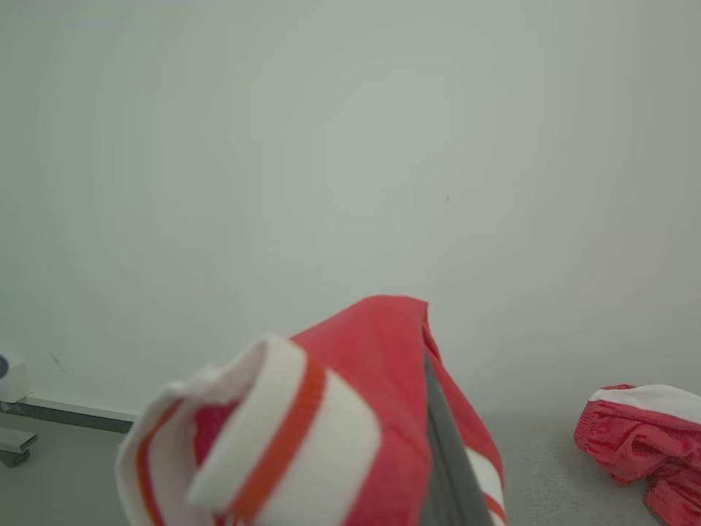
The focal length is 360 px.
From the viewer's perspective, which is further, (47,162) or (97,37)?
(47,162)

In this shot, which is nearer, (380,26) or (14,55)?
(380,26)

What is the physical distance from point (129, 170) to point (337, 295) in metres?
0.466

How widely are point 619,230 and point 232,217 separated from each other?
27.70 inches

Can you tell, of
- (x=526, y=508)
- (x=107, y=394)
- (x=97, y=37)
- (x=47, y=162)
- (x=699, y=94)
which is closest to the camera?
(x=526, y=508)

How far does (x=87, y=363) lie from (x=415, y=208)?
84.3 centimetres

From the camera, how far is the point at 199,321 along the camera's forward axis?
785mm

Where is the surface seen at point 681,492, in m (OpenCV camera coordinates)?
(0.287, 0.199, 0.253)

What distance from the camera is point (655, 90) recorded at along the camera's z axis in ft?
1.691

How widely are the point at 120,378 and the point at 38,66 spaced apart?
661 mm

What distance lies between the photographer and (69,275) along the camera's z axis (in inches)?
32.52

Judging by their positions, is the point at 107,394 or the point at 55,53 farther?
the point at 107,394

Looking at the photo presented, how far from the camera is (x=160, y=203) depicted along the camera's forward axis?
0.740 m

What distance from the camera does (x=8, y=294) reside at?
87.7 centimetres

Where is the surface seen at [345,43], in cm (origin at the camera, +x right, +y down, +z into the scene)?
(-0.7, -35.7, 60.6)

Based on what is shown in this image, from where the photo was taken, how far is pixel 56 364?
89.9 cm

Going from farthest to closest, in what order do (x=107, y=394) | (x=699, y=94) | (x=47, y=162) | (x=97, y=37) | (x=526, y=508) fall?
(x=107, y=394) > (x=47, y=162) > (x=97, y=37) > (x=699, y=94) > (x=526, y=508)

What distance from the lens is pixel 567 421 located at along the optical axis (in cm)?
40.1

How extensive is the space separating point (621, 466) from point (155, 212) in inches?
32.67

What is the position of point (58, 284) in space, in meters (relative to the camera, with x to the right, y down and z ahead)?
(-0.647, 0.049, 0.839)

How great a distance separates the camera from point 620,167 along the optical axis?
549 millimetres

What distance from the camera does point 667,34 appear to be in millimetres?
496

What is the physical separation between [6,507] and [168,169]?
0.737 meters
